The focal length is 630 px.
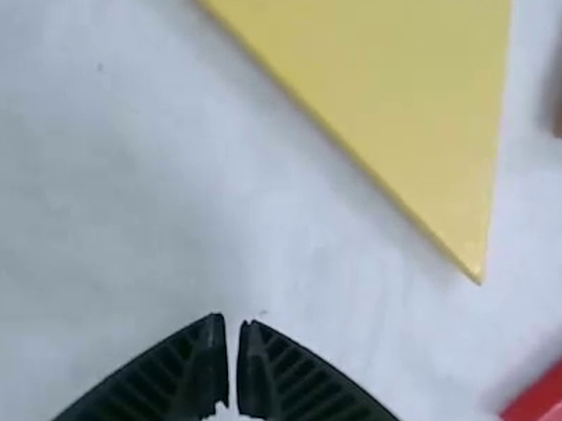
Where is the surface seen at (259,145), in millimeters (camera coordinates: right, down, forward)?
(-4, -12, 120)

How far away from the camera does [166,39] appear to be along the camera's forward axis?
0.377 ft

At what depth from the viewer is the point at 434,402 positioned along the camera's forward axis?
0.134m

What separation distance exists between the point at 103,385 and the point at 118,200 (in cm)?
3.6

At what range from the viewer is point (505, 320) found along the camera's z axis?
13.2 cm

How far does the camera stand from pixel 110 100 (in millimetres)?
116

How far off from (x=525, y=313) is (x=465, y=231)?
2.7cm

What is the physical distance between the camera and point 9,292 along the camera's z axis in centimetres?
12.2

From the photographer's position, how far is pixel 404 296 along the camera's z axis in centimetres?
12.9

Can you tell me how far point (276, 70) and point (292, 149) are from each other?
0.017m

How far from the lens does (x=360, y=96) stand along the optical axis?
0.367ft

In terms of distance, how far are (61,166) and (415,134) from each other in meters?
0.066

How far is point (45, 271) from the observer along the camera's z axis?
0.122 m

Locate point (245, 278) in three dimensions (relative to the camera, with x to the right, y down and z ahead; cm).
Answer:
(-0.7, 1.4, 12.5)

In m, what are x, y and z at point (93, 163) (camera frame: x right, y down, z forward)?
(-0.035, -0.009, 0.118)

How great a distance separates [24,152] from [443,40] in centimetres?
7.8

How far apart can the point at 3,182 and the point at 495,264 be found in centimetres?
9.8

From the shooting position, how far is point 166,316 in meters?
0.126
